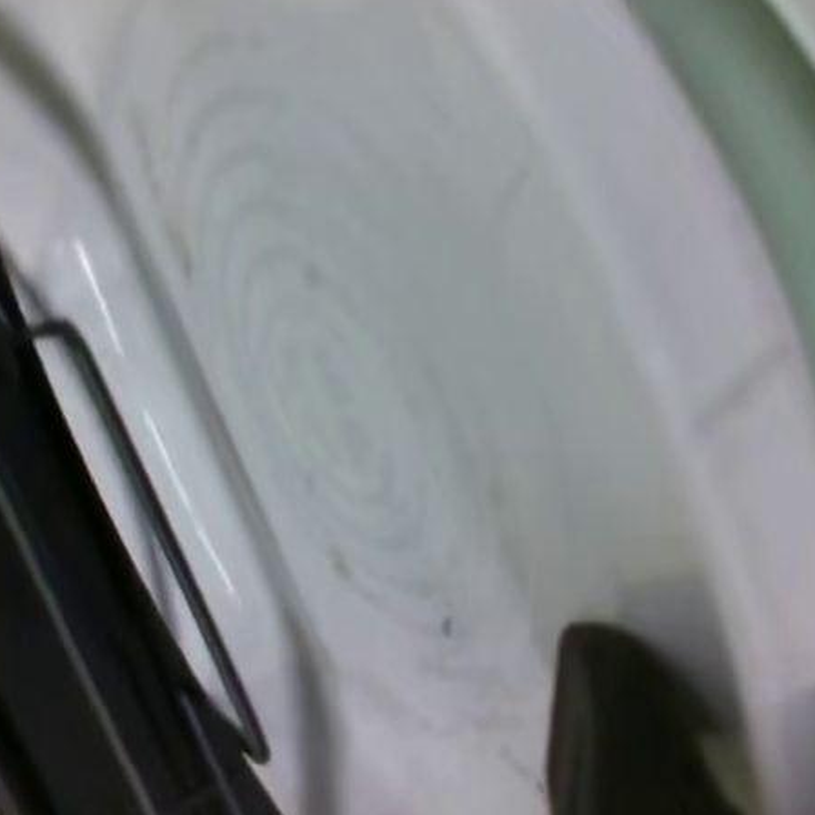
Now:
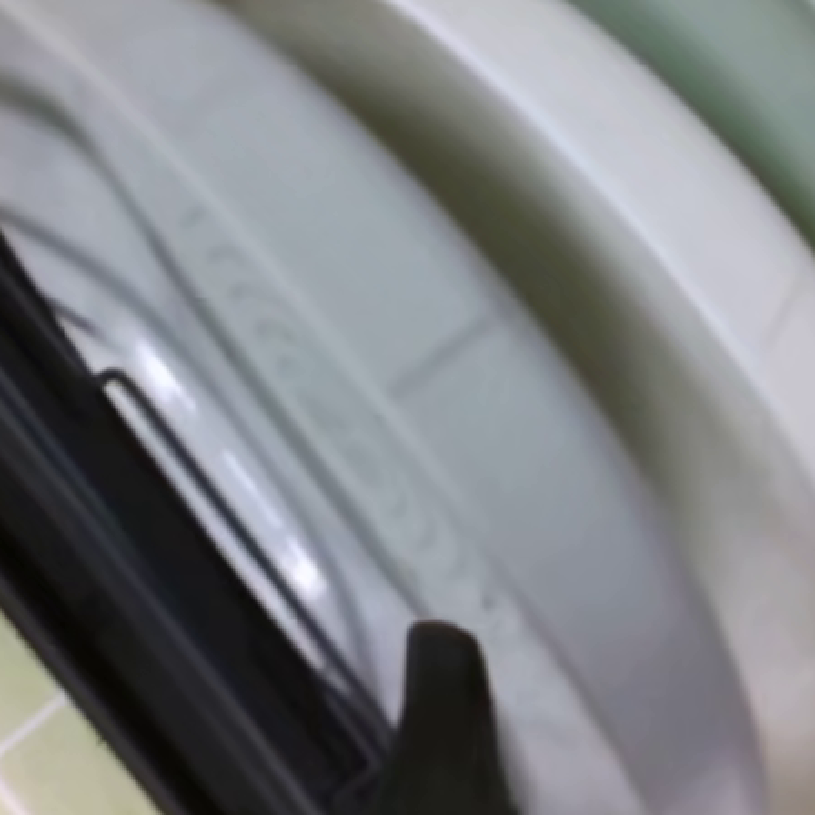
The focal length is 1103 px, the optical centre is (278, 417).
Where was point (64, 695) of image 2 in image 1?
out of view
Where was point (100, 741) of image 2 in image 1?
out of view
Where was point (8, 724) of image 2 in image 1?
out of view
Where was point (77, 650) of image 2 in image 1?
out of view
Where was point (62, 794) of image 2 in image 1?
out of view
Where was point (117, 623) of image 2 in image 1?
out of view
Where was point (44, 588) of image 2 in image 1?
out of view
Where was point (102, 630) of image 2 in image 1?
out of view
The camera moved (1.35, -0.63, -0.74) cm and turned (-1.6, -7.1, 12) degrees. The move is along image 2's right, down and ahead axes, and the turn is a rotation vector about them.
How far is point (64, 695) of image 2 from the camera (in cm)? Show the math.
Same point in image 1: out of view, so can't triangulate
Depth ≈ 27.2 cm
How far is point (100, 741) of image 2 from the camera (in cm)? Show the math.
Same point in image 1: out of view, so can't triangulate
Depth ≈ 27.4 cm
